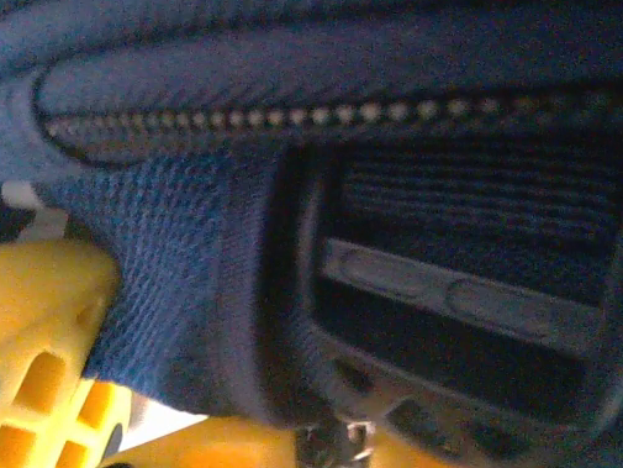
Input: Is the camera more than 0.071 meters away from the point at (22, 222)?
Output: Yep.
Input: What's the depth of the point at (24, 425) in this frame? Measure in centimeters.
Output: 8.1 centimeters.
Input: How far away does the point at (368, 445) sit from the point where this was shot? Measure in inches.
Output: 2.7 inches.
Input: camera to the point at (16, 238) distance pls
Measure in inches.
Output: 4.2 inches.
